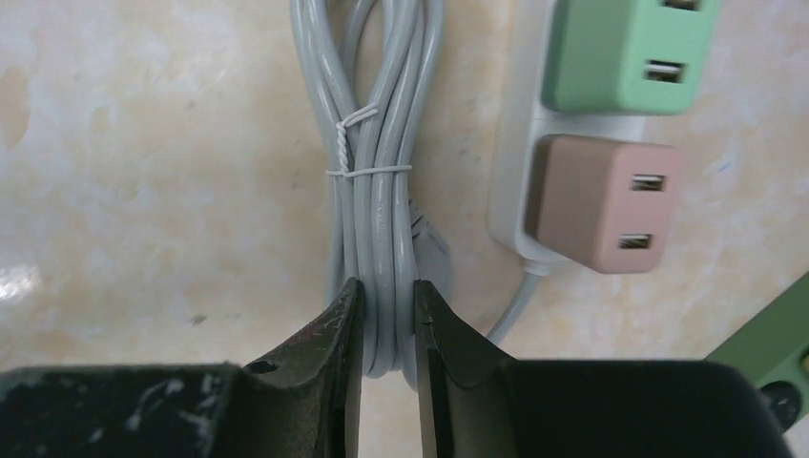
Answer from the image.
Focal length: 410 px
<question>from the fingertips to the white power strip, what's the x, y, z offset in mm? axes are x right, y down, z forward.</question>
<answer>[51, -62, 5]</answer>
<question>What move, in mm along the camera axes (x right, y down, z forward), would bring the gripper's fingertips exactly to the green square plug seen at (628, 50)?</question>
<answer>[63, -69, -40]</answer>
